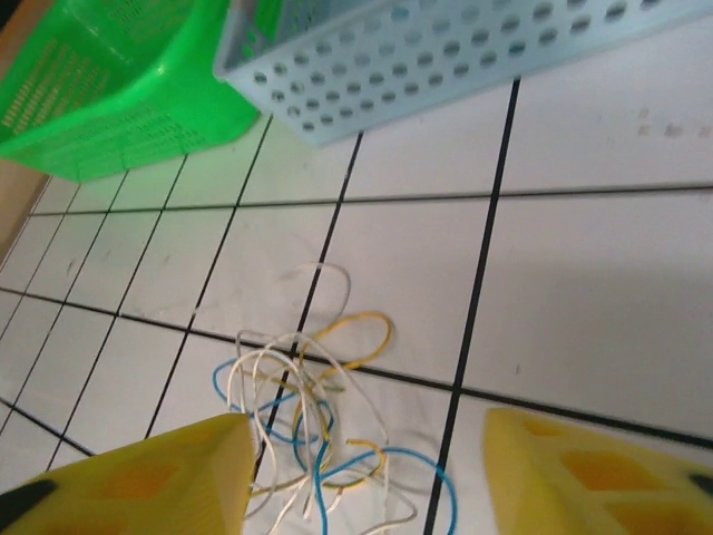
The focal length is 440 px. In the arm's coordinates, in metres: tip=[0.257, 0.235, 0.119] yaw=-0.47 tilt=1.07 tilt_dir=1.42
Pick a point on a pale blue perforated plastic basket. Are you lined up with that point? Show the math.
Pale blue perforated plastic basket: at (446, 56)
Spot straight below the gripper: (503, 475)
Offset right in the picture ≈ 0.017 m (as if seen from straight overhead; perspective puts the point's pixel left of the landing spot)
Offset up in the picture ≈ 0.198 m
Picture right, in the arm's axes = (cos(yaw), sin(yaw)) = (cos(-0.47), sin(-0.47)) = (0.892, -0.453)
Picture up, in the arm's axes = (-sin(yaw), cos(yaw)) = (0.453, 0.892)
Move = offset right · picture right + offset up · picture up = 0.017 · (0.892, -0.453) + 0.198 · (0.453, 0.892) = (0.105, 0.169) m
Goal = tip + move = (0.257, 0.235) + (0.105, 0.169) = (0.362, 0.404) m
Distance to move = √(0.105² + 0.169²) = 0.199 m
Lined up (within 0.02 m)? 0.199 ≥ 0.02, so no
